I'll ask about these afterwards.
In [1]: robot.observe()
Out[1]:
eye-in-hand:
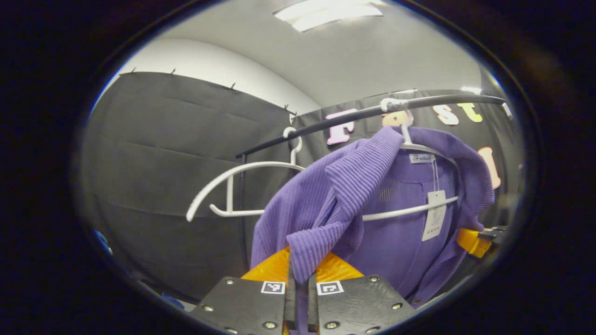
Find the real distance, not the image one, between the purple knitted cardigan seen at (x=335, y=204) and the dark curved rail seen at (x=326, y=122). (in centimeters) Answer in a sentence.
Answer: It's about 21.0cm.
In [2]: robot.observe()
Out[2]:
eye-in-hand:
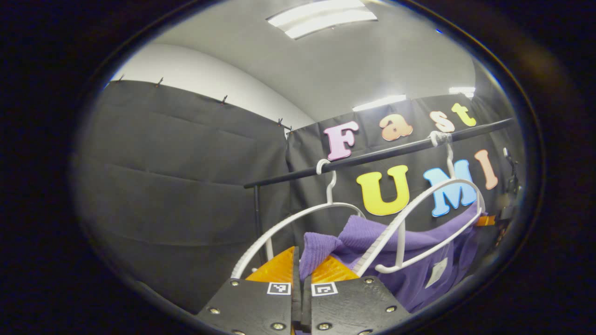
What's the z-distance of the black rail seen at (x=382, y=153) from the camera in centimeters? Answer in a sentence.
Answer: It's about 22.9cm away.
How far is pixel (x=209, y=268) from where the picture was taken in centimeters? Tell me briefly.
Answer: Approximately 50.5cm.
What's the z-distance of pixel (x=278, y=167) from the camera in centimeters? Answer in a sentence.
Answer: The depth is 115.8cm.
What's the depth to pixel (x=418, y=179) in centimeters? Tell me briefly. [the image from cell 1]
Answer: Roughly 17.0cm from the viewpoint.
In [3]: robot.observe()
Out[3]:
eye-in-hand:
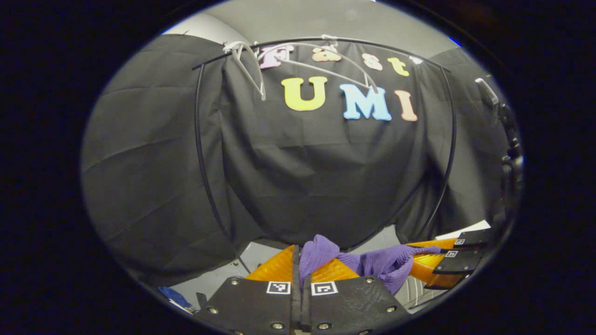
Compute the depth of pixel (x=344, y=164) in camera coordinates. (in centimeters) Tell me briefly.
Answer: Looks like 89.0cm.
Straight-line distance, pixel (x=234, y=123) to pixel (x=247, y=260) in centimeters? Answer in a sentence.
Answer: That's roughly 125.6cm.
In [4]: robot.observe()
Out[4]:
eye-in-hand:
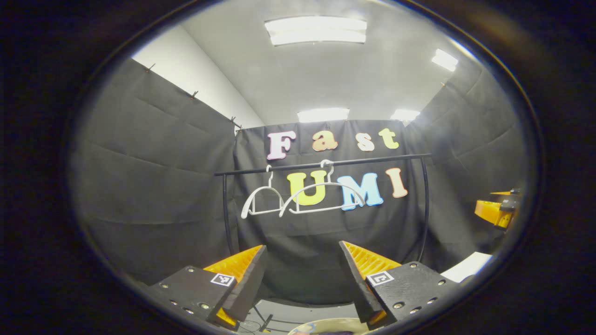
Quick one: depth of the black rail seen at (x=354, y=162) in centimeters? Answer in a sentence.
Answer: That's 55.3cm.
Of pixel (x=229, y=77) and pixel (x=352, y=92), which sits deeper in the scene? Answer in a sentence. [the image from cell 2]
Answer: Pixel (x=352, y=92), it's more distant.
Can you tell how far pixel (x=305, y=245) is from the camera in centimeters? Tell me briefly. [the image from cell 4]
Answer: 97.2cm, roughly.
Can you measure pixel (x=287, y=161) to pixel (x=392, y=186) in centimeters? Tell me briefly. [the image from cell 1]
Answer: Approximately 106.8cm.
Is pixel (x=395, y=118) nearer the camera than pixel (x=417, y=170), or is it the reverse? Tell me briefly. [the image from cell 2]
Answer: pixel (x=417, y=170)
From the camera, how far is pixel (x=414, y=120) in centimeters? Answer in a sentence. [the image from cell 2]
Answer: I'd say 76.8cm.
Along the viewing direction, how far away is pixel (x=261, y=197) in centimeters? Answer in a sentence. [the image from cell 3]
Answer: It's roughly 103.0cm from the lens.
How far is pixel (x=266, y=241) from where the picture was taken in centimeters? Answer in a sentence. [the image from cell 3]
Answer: I'd estimate 116.6cm.
